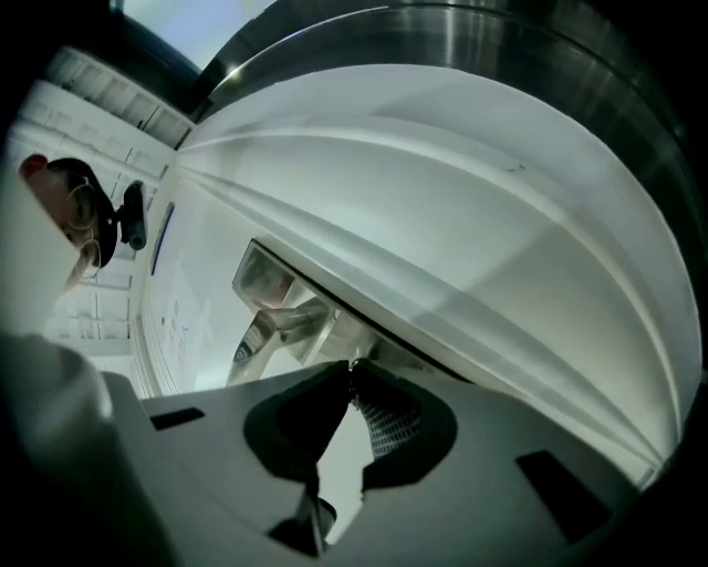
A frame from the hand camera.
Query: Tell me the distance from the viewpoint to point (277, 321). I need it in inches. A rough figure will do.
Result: about 4 inches
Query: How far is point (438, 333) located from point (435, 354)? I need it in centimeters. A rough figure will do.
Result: about 3 centimeters
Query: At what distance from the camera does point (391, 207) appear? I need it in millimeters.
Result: about 94 millimeters
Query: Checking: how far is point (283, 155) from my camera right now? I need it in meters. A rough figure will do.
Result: about 0.13 meters
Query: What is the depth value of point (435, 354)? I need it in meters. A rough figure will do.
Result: about 0.11 meters
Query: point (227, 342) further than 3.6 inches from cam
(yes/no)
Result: yes
